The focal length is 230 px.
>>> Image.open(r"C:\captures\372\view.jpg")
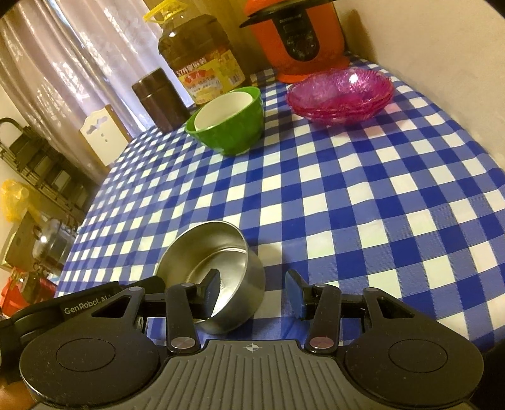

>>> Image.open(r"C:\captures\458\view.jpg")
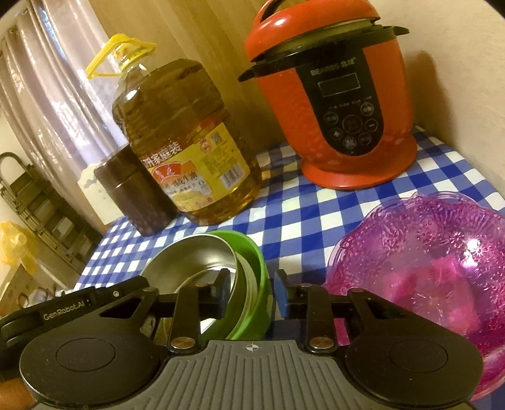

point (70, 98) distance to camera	110.9 cm
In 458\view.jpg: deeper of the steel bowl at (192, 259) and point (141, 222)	Point (141, 222)
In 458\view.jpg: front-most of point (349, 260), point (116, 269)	Point (349, 260)
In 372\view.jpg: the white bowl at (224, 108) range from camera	42.2 cm
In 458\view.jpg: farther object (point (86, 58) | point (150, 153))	Point (86, 58)
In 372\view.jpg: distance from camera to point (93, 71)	117.1 cm
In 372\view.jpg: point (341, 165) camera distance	28.5 cm
